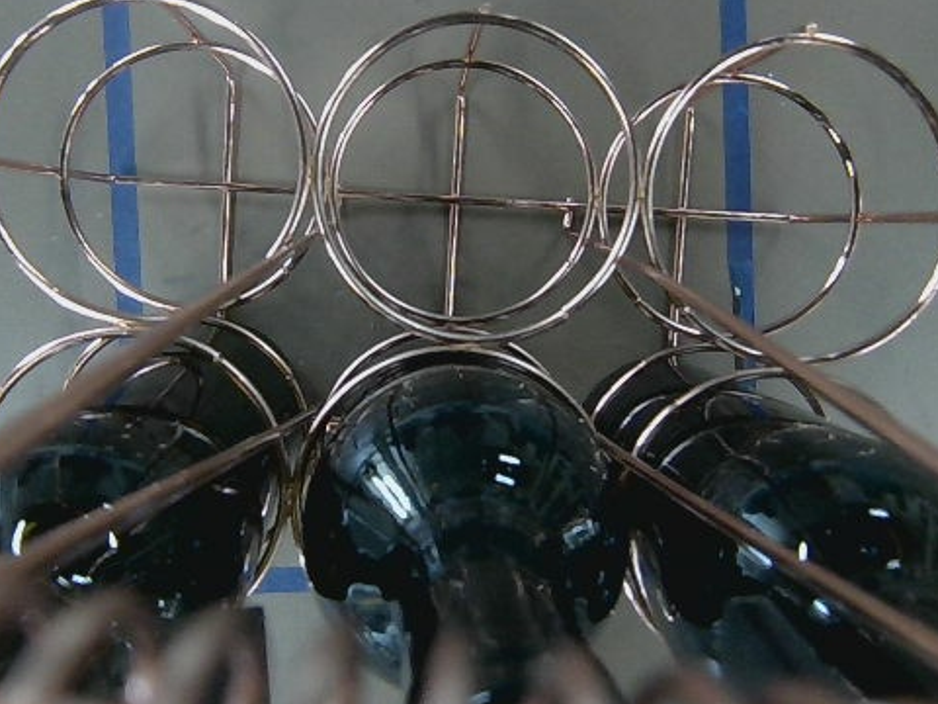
I need to move sideways to line up with the bottle @ column 460, row 487, and the move is 0.5 cm to the left.
According to the wrist camera, the bottle @ column 460, row 487 sits relative to the claw's center line at 2.0 cm up.
The photo places the bottle @ column 460, row 487 at a depth of 18.0 cm.
